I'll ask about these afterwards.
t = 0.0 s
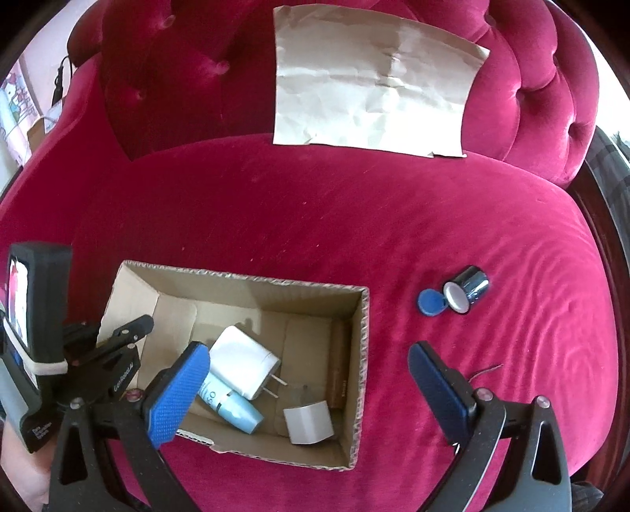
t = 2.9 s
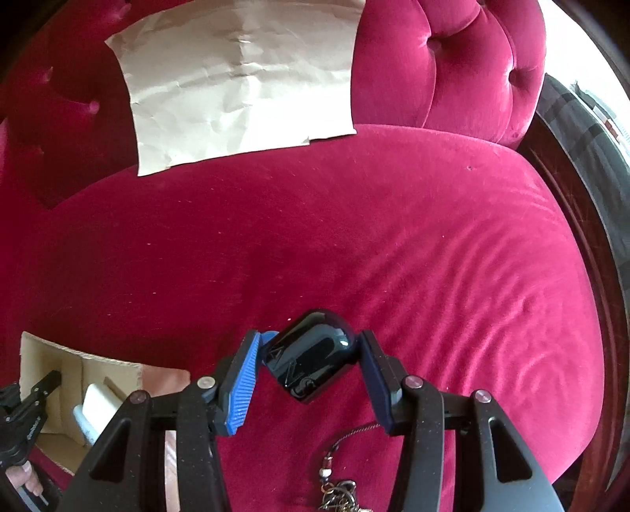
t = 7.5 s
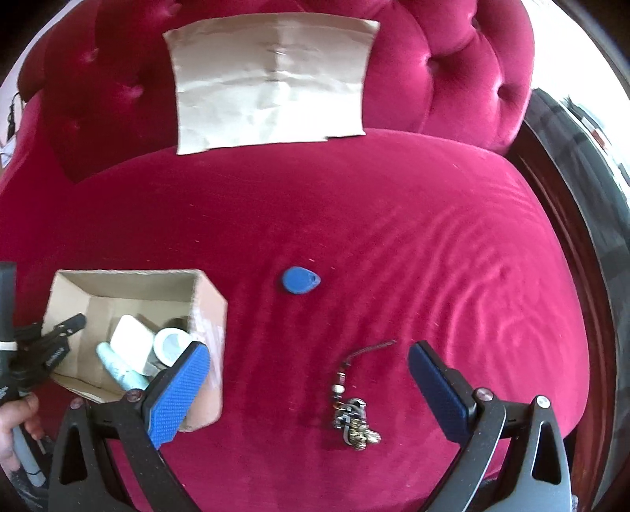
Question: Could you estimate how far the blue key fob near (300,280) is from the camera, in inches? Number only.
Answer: 9

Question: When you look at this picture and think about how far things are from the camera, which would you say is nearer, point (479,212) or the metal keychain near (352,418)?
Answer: metal keychain near (352,418)

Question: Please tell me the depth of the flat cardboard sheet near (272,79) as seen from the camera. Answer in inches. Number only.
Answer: 11

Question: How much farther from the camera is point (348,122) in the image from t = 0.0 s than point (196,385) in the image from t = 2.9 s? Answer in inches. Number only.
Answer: 10

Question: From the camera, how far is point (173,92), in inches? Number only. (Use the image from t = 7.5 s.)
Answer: 11

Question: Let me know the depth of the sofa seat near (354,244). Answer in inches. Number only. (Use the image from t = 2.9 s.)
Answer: 8

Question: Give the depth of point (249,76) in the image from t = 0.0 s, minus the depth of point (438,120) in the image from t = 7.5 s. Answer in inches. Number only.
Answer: -3

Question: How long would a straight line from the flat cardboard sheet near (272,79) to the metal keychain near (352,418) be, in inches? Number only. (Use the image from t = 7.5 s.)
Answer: 18

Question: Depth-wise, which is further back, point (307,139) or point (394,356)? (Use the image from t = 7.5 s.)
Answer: point (307,139)

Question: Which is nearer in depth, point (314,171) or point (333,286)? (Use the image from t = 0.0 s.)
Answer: point (333,286)

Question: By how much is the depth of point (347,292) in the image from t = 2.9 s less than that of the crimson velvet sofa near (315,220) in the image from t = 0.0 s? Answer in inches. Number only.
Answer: 3

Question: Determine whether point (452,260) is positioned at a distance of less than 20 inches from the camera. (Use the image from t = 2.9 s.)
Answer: Yes

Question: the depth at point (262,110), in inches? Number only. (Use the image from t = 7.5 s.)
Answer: 13

